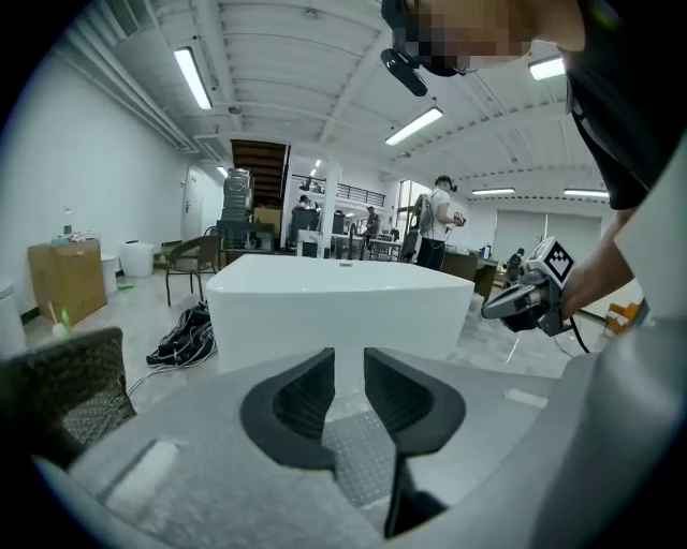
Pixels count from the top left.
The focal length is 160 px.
Prompt: How far is the surface at (316, 145) away from the surface at (458, 163)?
(a) 0.3m
(b) 3.2m
(c) 0.7m
(d) 1.4m
Response: (b)

Prompt: Quick one: depth of the surface at (289, 184)?
(a) 15.3m
(b) 7.0m
(c) 33.3m
(d) 3.2m
Response: (d)

Prompt: I want to know how far the surface at (228, 314) is from the surface at (303, 251).
(a) 1.4m
(b) 2.5m
Response: (b)

Prompt: If I'm looking through this camera, how far away is the surface at (316, 145)?
(a) 2.8m
(b) 0.4m
(c) 1.4m
(d) 0.7m
Response: (a)

Prompt: Is it the case that the surface at (228, 314) lies farther from the camera than the surface at (458, 163)?
(a) Yes
(b) No
Response: (b)

Prompt: Let me check the distance from the surface at (289, 184) to the surface at (277, 136).
(a) 0.5m
(b) 1.0m
Response: (b)

Prompt: How far away does the surface at (277, 136) sit from the point where this was shot?
(a) 2.5m
(b) 1.2m
Response: (a)

Prompt: For this image, determine the depth of the surface at (303, 251).
(a) 2.8m
(b) 1.6m
Response: (a)

